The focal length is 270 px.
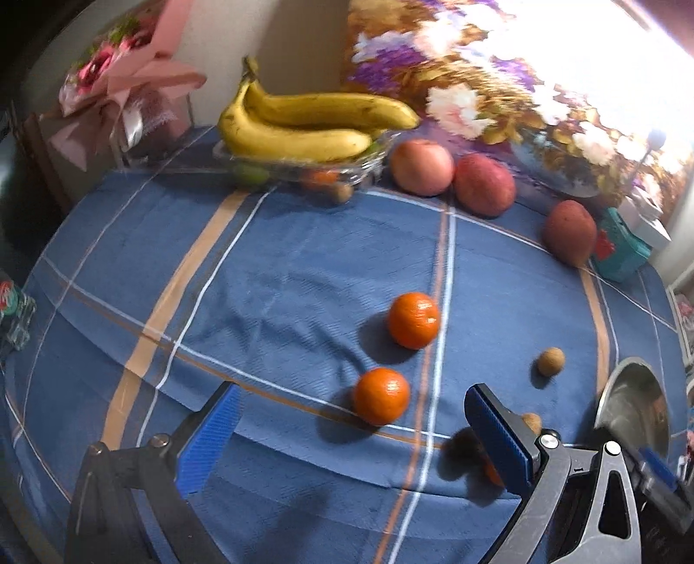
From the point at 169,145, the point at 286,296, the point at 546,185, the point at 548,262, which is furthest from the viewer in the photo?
the point at 169,145

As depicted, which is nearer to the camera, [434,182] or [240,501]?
[240,501]

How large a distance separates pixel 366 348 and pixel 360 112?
219 mm

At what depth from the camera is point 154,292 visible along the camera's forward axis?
19.7cm

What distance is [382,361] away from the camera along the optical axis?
18.3 cm

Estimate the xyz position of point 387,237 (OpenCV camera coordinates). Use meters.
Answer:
(0.034, -0.063, 0.240)

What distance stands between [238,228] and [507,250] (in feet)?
0.910

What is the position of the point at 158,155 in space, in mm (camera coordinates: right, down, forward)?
(-336, -261, 319)

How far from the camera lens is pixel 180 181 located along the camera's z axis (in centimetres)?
28.1

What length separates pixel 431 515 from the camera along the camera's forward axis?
0.130 meters

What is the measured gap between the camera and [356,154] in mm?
224

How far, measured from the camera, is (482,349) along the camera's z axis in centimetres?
19.2

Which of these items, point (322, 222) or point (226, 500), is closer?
point (226, 500)

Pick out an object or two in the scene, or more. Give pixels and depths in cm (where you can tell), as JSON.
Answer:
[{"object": "orange", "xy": [381, 401], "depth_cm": 14.4}, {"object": "pink bouquet", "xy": [126, 87]}, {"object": "teal box", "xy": [620, 254]}]

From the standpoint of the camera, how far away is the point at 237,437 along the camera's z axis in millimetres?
149

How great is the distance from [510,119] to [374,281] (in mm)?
271

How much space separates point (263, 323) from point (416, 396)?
12.2 cm

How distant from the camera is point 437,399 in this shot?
17.2cm
